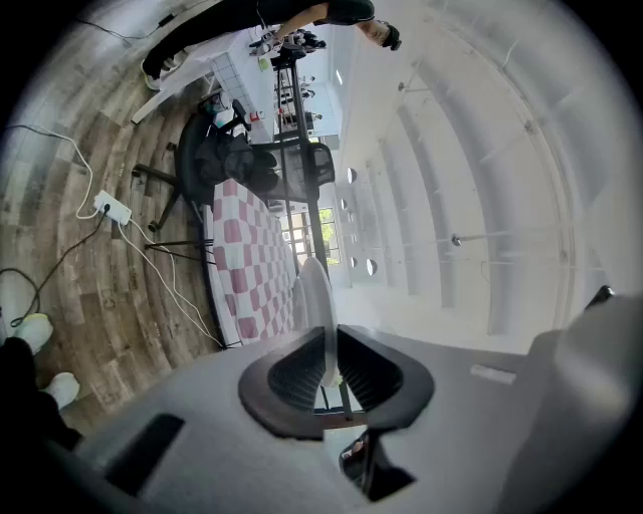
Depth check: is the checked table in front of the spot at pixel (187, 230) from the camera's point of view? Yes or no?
yes
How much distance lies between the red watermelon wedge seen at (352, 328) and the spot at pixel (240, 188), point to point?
I can't tell, because I don't see any red watermelon wedge.
